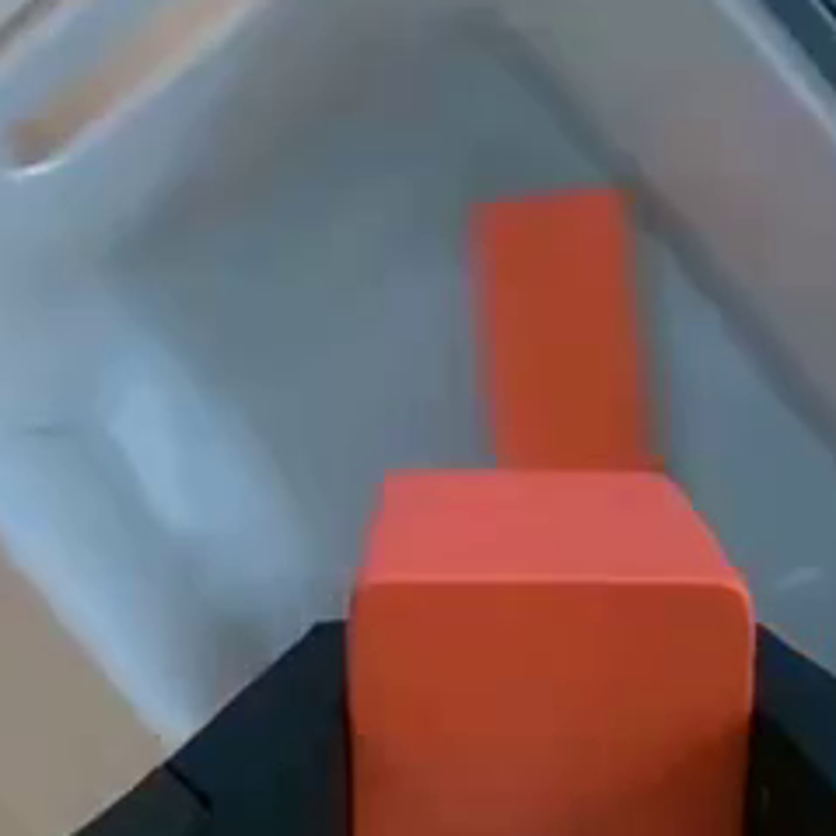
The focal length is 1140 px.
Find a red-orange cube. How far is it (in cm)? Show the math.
Position in the image: (550, 683)
Endpoints: (351, 701), (753, 701)
Apparent span = 753 - 351 = 402 px
Actual span ≈ 3.0 cm
Depth = focal length · actual span / apparent span = 1140 · 3.0 / 402 = 8.5 cm
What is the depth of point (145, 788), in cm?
7.2
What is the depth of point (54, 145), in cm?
19.8
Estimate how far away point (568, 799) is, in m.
0.086
